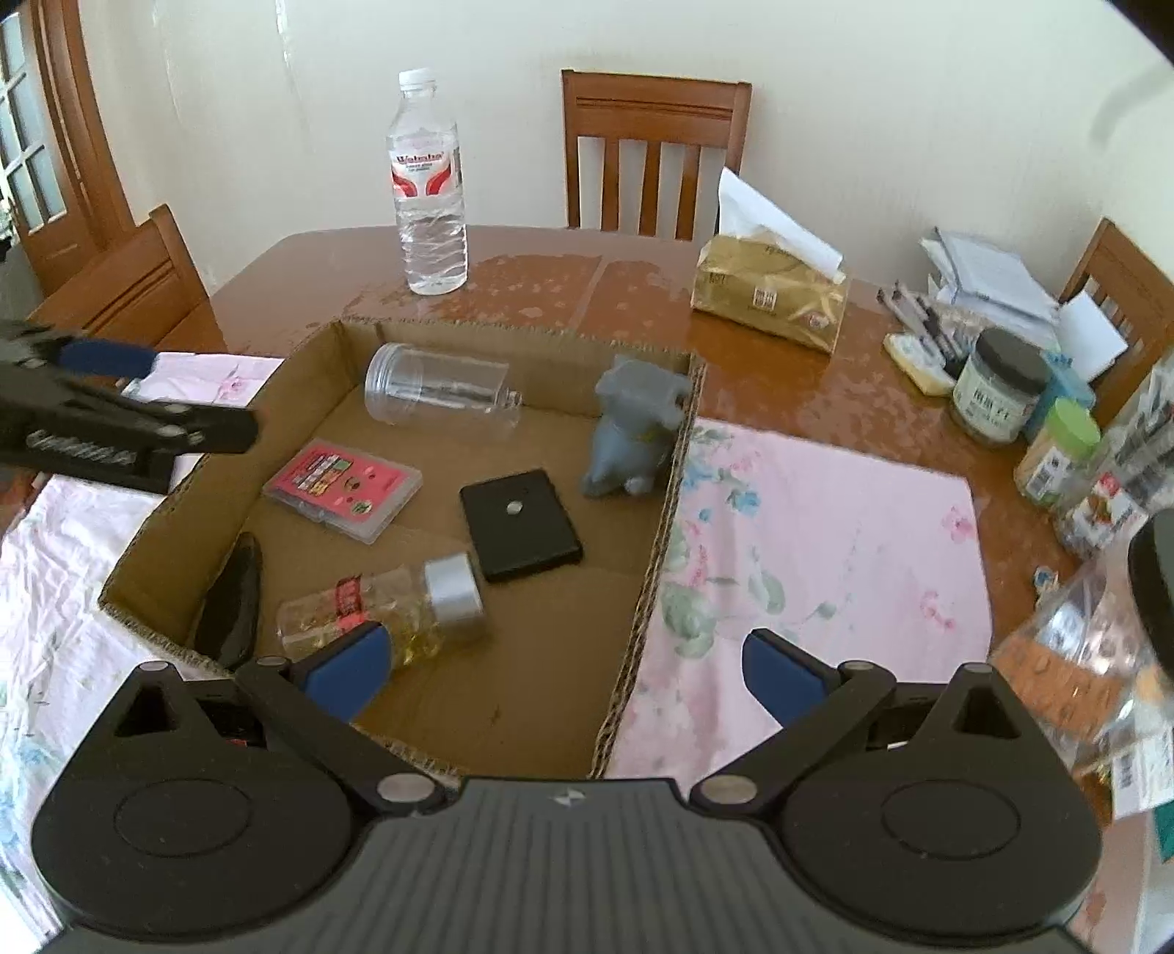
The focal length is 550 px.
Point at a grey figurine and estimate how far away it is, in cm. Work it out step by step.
Position in the image: (632, 426)
Edge pixels: (617, 491), (650, 361)
Span in the image = sqrt((650 - 617)^2 + (491 - 361)^2) = 134 px
Physical span ≈ 7.0 cm
Depth = focal length * physical span / span in the image = 550 * 7.0 / 134 = 28.7 cm
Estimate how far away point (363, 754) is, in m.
0.062
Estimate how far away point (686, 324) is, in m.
0.446
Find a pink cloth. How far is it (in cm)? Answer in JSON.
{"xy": [830, 514], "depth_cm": 31.0}
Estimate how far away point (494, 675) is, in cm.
24.1
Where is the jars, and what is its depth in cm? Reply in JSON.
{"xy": [999, 386], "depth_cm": 31.3}
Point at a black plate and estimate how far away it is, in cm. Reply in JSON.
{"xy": [522, 525], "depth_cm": 28.1}
